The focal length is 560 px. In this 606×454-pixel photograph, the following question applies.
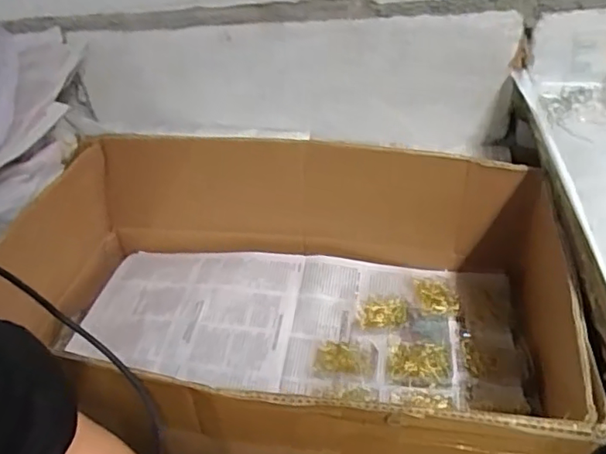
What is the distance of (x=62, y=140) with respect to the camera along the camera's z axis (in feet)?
2.35

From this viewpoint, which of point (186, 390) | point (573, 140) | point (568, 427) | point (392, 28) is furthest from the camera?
point (392, 28)

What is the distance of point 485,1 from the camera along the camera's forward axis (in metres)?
0.68

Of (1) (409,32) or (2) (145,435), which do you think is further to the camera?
(1) (409,32)

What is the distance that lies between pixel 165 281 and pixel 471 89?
493 mm

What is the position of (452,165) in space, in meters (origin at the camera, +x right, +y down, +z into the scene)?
(0.177, -0.073, 0.667)

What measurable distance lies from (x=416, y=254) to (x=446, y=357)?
0.16 m

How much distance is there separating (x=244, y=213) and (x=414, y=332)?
286 millimetres

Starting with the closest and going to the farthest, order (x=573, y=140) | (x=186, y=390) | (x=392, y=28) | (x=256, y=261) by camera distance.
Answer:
(x=186, y=390), (x=573, y=140), (x=392, y=28), (x=256, y=261)

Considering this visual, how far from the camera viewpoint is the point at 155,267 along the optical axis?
825 mm

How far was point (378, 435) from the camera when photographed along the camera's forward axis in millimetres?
448

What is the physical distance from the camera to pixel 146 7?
2.427 feet

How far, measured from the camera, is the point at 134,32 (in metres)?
0.76

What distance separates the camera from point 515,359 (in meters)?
0.66

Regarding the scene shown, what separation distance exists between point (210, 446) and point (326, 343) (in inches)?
9.15

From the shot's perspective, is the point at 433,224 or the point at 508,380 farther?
the point at 433,224

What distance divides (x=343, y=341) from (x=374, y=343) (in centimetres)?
3.9

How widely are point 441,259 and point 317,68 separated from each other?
0.31 metres

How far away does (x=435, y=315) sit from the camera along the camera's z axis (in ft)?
2.38

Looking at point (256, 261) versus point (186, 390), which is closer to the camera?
point (186, 390)

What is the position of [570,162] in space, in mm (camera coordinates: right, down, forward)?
(284, -68, 599)

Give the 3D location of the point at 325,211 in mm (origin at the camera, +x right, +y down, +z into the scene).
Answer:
(31, -21, 771)

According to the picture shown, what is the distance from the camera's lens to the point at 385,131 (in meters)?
0.81
